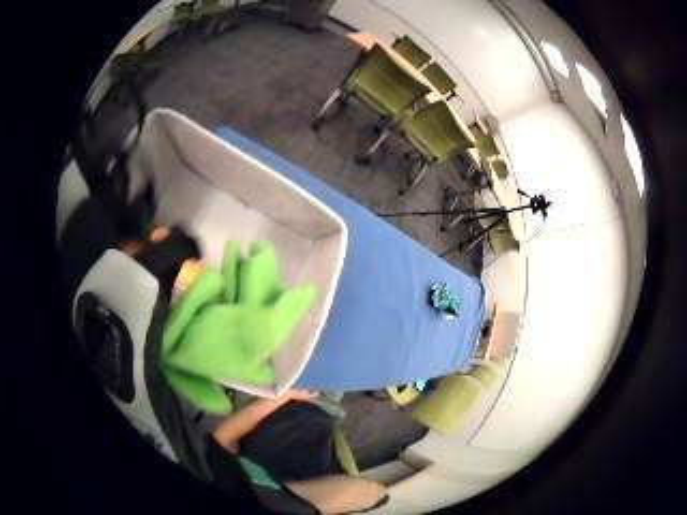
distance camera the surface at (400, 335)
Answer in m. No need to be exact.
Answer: 0.41
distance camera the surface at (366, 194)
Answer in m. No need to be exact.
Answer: 1.27
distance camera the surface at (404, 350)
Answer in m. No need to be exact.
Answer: 0.41
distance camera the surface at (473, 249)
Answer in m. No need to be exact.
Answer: 2.06
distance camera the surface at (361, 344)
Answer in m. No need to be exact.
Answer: 0.36
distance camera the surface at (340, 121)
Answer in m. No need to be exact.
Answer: 1.21
